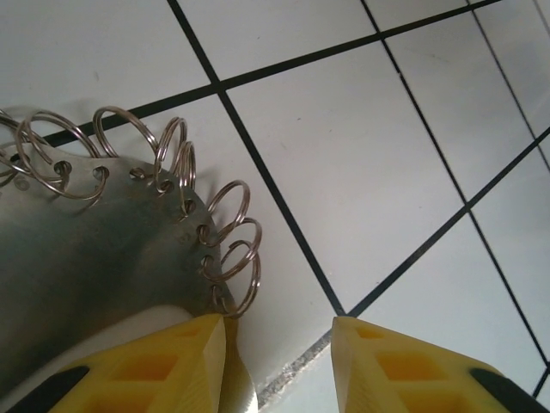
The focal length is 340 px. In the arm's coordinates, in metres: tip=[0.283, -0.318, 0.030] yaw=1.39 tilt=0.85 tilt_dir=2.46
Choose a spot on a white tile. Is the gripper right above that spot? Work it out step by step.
White tile: pixel (443, 58)
Going straight down, the gripper lands at: (247, 326)
Offset right in the picture: about 0.118 m
Offset up in the picture: about 0.143 m
Picture right, in the arm's axes = (cos(yaw), sin(yaw)) = (cos(1.39), sin(1.39)) = (0.180, 0.984)
Picture up, in the arm's axes = (-sin(yaw), cos(yaw)) = (-0.984, 0.180)
Move = offset right * picture right + offset up * picture up = 0.118 * (0.180, 0.984) + 0.143 * (-0.984, 0.180) = (-0.119, 0.142) m
Target = tip + move = (0.283, -0.318) + (-0.119, 0.142) = (0.164, -0.176) m
Length of the move = sqrt((-0.119)^2 + 0.142^2) = 0.185 m
Lined up (within 0.02 m)? 0.185 >= 0.02, so no
